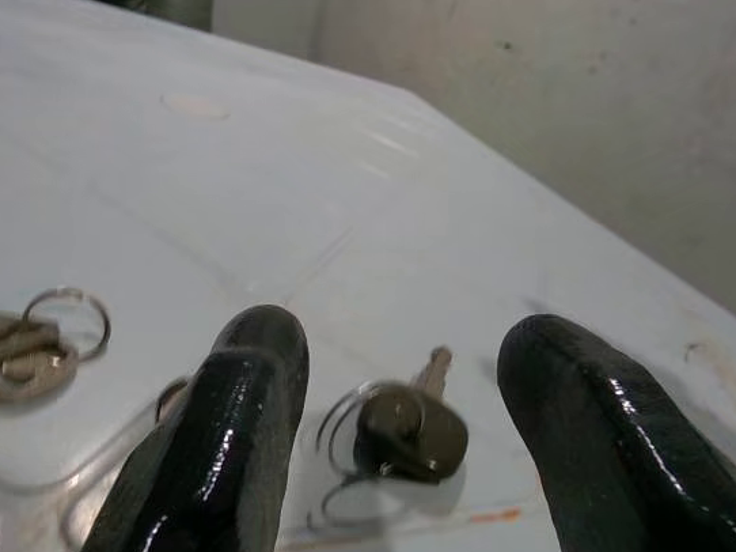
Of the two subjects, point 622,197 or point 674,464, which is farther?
point 622,197

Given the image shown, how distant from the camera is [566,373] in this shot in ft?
0.265

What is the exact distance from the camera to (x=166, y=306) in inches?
7.09

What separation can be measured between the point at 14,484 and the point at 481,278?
0.231m

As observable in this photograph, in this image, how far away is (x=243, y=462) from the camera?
63mm

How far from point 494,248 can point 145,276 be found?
0.221m

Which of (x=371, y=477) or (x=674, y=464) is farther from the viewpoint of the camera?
(x=371, y=477)

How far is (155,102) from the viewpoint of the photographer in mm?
377

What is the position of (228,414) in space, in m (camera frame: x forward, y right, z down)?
(0.067, -0.017, 0.017)

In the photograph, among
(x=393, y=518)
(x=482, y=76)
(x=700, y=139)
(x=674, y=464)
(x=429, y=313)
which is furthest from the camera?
(x=482, y=76)

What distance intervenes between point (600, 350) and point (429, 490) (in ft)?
0.279

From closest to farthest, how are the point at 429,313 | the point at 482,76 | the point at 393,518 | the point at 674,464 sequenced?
the point at 674,464, the point at 393,518, the point at 429,313, the point at 482,76

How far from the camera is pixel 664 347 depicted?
301 mm

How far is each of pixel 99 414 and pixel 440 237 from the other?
23.2 cm

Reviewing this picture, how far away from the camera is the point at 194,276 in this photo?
20.3cm

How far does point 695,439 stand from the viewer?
6.4 centimetres

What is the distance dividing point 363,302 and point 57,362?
0.117 meters

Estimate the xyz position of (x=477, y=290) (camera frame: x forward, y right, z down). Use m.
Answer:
(0.279, 0.055, 0.007)

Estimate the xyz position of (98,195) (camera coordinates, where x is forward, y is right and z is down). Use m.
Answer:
(0.234, -0.114, -0.034)

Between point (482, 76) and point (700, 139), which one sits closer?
point (700, 139)

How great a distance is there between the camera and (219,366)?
77 mm

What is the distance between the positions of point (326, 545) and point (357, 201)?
236 mm

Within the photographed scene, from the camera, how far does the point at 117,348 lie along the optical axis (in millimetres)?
154
